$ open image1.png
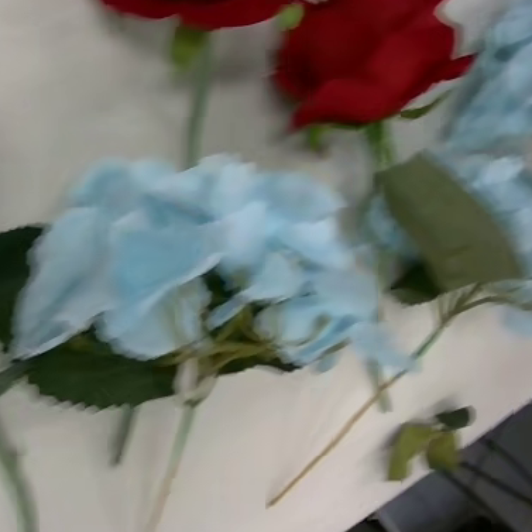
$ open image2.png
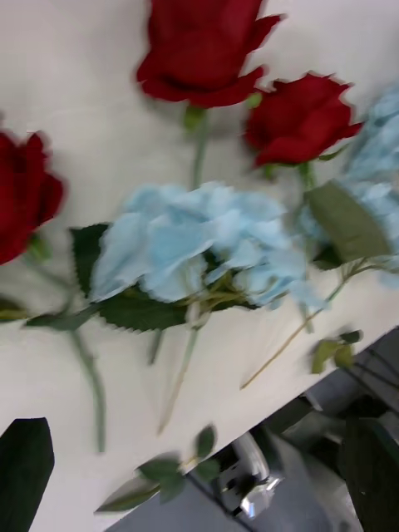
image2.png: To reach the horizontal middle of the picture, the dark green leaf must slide left.
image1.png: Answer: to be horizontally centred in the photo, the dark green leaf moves left.
